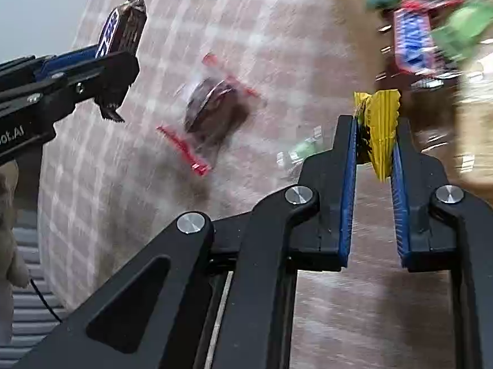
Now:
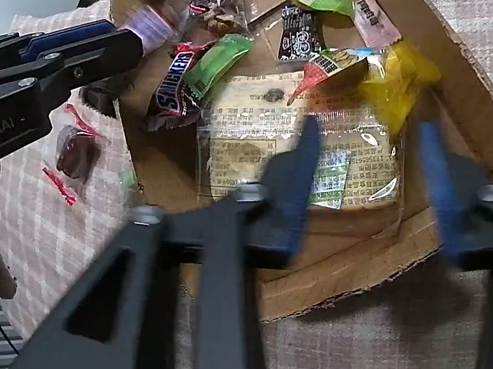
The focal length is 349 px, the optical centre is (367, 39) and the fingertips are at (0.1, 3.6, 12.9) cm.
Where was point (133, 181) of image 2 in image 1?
[318, 150]
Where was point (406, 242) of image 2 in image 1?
out of view
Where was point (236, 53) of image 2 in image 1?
[491, 18]
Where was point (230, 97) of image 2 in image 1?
[489, 62]
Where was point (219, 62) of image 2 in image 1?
[473, 25]
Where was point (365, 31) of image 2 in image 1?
out of view
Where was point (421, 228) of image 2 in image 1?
out of view
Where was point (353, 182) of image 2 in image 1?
out of view
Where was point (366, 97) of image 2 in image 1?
out of view
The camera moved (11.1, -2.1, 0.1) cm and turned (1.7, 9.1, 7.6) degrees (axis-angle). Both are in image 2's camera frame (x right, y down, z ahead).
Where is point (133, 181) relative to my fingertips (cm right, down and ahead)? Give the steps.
Same point in image 1: (318, 150)
Lens distortion: too large to triangulate
Depth ≈ 20.3 cm
Right of the camera ≈ -17.8 cm
Down from the camera ≈ 10.8 cm
Offset = (right, down, depth) - fingertips = (-17.8, 10.8, 20.3) - (0.1, 3.6, 12.9) = (-17.9, 7.2, 7.4) cm
Is that point where the fingertips would close? no
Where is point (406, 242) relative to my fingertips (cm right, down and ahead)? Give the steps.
Same point in image 1: out of view, so can't triangulate
Depth ≈ 14.0 cm
Right of the camera ≈ 1.8 cm
Down from the camera ≈ 9.4 cm
Offset = (right, down, depth) - fingertips = (1.8, 9.4, 14.0) - (0.1, 3.6, 12.9) = (1.7, 5.8, 1.1) cm
Is that point where the fingertips would close? no
